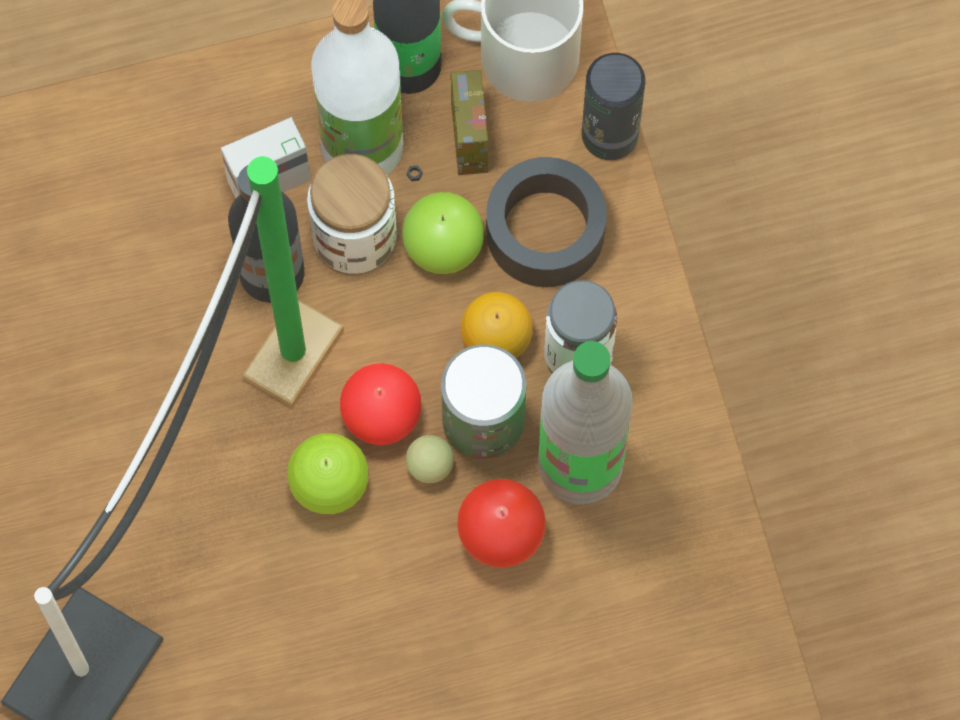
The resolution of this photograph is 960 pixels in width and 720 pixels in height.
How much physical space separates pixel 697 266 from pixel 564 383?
1.233m

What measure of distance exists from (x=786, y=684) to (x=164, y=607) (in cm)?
55.1

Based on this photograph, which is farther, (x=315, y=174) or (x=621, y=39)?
(x=621, y=39)

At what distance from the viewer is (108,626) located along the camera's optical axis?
283.4 cm

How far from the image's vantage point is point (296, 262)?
2.886 meters

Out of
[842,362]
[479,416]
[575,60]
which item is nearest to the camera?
[479,416]

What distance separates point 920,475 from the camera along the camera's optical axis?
150.06 inches

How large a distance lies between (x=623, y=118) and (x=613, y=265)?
14.5 cm

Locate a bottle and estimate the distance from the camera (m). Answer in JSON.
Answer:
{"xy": [584, 427], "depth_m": 2.692}

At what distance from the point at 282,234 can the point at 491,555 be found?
380mm

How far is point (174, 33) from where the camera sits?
13.080ft

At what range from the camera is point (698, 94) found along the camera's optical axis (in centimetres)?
396.2

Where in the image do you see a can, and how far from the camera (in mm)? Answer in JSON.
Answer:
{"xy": [483, 401], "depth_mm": 2799}

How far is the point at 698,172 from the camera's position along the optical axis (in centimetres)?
393.0

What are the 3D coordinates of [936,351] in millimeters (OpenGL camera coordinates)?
(544, 10, -3859)

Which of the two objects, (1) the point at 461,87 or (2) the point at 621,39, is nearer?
(1) the point at 461,87

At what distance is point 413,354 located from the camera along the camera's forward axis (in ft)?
9.608

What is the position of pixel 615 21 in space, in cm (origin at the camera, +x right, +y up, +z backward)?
(16.7, 41.7, -399.3)

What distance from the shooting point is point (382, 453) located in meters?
2.899
